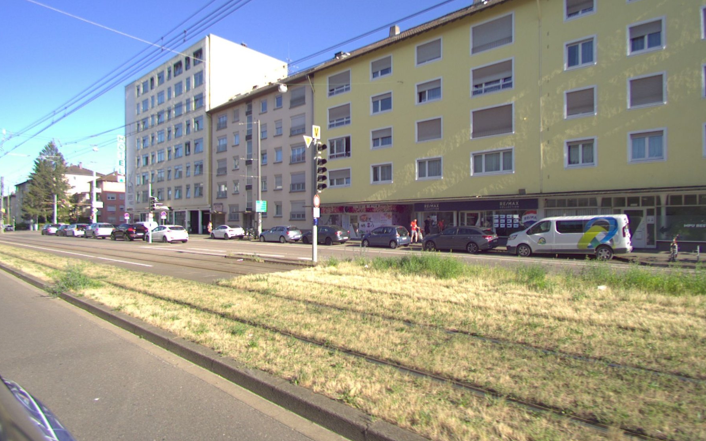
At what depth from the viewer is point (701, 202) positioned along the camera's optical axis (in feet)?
75.9

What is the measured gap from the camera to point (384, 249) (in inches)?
1059

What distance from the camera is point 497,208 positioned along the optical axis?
2544 centimetres

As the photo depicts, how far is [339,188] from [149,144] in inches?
1621

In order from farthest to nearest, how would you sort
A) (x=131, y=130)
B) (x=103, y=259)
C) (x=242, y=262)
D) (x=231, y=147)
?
(x=131, y=130) > (x=231, y=147) > (x=103, y=259) > (x=242, y=262)

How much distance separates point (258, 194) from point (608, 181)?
1277 inches

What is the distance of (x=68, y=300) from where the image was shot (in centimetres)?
747

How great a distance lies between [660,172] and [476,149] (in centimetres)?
1002

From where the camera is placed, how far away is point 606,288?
811cm

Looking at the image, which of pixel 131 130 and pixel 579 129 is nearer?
pixel 579 129

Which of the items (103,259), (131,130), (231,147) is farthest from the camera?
(131,130)

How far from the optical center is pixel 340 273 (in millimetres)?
11400

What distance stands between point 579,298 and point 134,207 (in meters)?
71.5

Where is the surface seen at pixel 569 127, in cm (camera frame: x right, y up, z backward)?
(1256, 527, -2282)

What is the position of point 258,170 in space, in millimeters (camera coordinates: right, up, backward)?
(-10280, 5271, -42953)

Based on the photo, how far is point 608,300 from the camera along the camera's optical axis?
7134 millimetres

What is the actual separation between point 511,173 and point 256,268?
60.0 ft

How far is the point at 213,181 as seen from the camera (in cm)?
4916

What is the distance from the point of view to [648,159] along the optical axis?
2045 cm

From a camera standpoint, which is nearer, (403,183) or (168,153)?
(403,183)

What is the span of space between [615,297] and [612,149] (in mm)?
17668

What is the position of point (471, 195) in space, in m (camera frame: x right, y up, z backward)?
(8.04, 1.66, -26.71)

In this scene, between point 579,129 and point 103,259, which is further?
point 579,129
